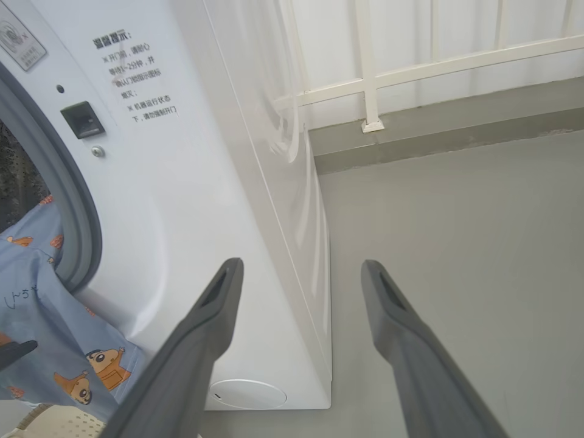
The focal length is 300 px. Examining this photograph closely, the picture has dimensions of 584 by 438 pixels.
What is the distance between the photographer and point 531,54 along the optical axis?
0.80 m

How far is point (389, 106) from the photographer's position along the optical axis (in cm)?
98.8

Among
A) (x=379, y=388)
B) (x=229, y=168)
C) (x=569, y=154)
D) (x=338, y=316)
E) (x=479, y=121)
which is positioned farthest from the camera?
(x=479, y=121)

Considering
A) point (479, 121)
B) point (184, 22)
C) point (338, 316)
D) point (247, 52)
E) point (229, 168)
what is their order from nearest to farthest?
1. point (184, 22)
2. point (229, 168)
3. point (247, 52)
4. point (338, 316)
5. point (479, 121)

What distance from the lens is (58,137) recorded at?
0.20 meters

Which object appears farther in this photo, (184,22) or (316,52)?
(316,52)

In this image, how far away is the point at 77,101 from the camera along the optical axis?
18.5 centimetres

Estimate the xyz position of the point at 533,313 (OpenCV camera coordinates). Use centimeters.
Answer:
(36.6, 14.4, 44.3)

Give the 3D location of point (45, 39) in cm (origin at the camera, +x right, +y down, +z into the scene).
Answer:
(-13.9, -10.2, 16.4)

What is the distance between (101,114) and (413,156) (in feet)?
2.86

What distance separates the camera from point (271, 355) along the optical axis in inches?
12.07

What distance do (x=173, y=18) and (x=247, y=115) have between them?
8.7 centimetres

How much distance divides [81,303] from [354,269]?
18.18 inches

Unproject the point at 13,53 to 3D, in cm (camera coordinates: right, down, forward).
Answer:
(-16.5, -9.8, 17.0)

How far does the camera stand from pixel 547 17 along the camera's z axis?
30.02 inches

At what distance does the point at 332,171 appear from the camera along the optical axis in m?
0.94

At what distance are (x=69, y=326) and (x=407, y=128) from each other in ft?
3.05

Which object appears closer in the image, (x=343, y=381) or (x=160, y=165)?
(x=160, y=165)

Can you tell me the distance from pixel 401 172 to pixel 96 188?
0.80 m

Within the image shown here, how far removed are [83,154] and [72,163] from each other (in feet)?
0.05

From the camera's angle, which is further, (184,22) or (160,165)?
(160,165)

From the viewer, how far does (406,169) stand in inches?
34.45

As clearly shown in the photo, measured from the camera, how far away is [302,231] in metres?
0.38
